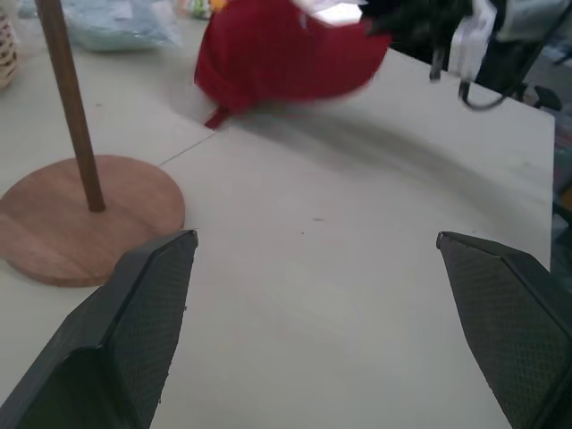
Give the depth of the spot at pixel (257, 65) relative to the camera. 15.4 inches.
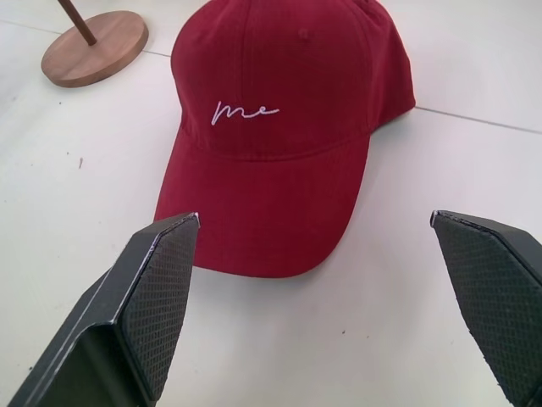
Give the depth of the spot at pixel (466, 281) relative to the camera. 3.4 inches.
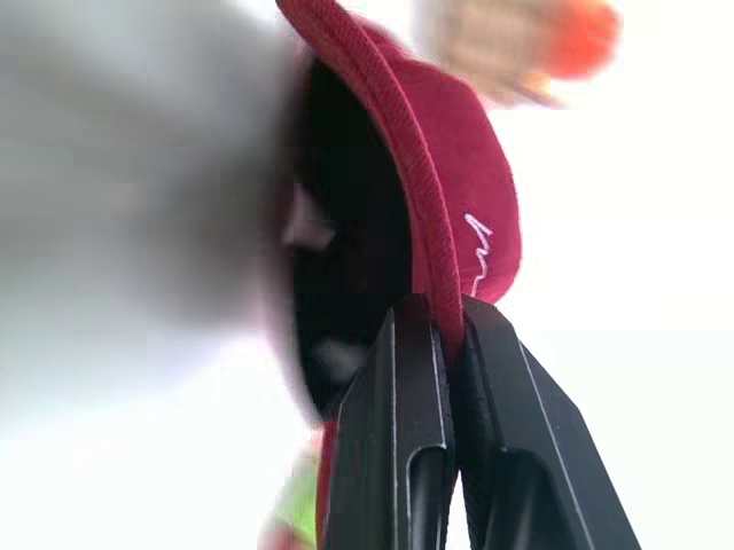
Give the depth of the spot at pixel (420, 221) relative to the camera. 3.1 inches.
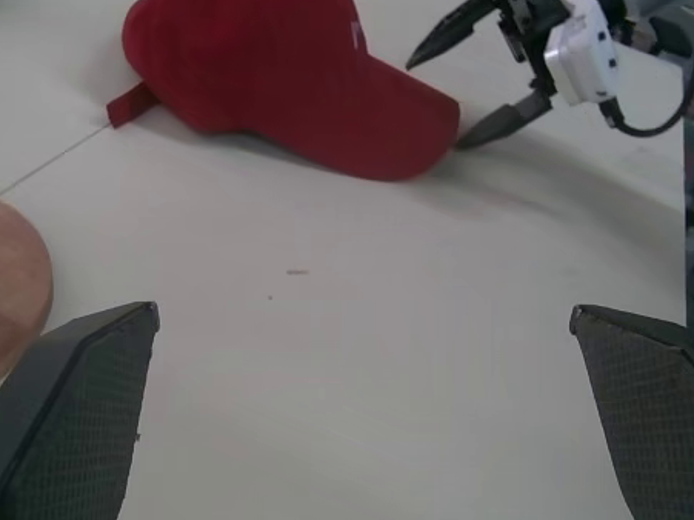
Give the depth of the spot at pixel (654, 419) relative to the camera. 3.1 inches.
